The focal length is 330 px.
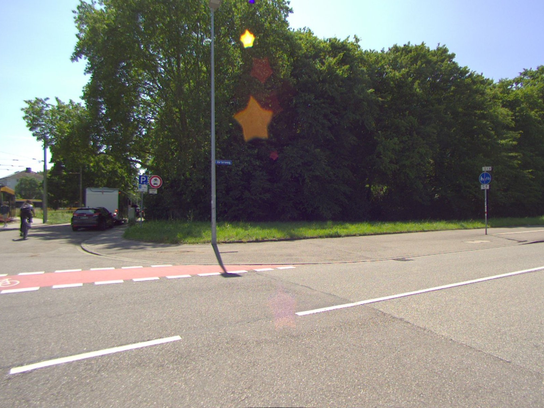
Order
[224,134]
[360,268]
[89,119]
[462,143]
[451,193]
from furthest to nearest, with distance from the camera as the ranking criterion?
[462,143]
[451,193]
[89,119]
[224,134]
[360,268]

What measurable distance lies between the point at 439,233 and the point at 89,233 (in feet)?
57.5

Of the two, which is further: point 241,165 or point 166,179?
point 166,179

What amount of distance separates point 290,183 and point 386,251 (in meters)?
16.2

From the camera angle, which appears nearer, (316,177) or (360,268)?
(360,268)

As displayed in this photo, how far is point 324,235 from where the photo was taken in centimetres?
1444

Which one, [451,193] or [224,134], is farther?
[451,193]

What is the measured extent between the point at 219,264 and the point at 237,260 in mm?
694

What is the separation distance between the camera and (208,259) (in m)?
9.81

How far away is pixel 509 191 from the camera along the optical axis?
114 feet

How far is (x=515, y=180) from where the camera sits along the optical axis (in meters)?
37.1

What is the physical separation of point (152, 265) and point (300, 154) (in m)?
18.1

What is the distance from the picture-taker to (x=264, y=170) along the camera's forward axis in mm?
26116

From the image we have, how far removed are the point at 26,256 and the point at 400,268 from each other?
1006 centimetres

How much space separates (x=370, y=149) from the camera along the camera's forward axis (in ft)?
91.9

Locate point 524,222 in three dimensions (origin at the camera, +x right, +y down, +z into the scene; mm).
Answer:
(18085, 1255, 23411)

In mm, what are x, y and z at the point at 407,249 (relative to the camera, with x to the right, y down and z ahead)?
(4764, 1538, 11604)

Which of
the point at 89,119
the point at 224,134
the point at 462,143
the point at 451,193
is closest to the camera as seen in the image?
the point at 224,134

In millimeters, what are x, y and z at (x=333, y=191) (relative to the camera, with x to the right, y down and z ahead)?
(4721, -930, 25729)

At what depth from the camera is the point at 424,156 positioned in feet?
88.6

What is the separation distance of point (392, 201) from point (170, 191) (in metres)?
20.7

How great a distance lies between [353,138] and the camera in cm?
2829

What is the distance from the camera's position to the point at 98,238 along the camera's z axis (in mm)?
14245
